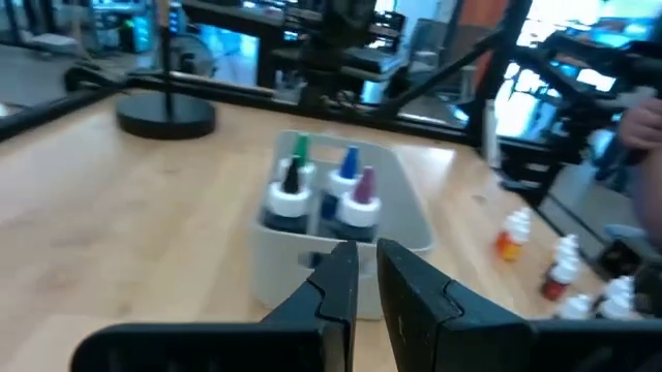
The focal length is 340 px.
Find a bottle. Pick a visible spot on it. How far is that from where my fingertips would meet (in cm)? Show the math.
Where the fingertips would meet: at (364, 248), depth: about 11.0 cm
Bottle: at (286, 208), depth: about 23.2 cm
Forward = object depth - fingertip depth = 23.2 - 11.0 = 12.2 cm
Right of the fingertips: about -4.3 cm
Down from the fingertips: about -0.6 cm
Straight-line distance = sqrt(forward^2 + right^2 + down^2) = sqrt(12.2^2 + (-4.3)^2 + (-0.6)^2) = 12.9 cm
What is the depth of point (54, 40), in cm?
345.3
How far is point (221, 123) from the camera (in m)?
0.600
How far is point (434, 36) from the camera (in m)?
4.233
